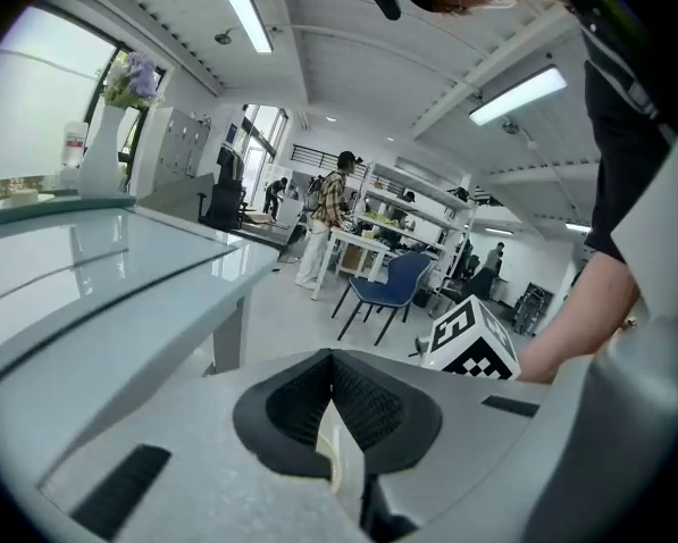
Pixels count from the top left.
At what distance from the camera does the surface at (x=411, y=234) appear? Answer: approx. 2.53 metres
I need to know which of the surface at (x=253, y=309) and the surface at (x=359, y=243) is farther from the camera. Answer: the surface at (x=359, y=243)
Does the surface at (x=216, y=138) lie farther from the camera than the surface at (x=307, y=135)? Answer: nope
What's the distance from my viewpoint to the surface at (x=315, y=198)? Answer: approx. 1.84 metres
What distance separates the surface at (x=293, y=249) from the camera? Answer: approx. 3.18 metres
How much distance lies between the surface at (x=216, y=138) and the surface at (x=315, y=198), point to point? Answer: approx. 2.64 metres
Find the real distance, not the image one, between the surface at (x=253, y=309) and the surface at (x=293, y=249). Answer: approx. 2.01 metres
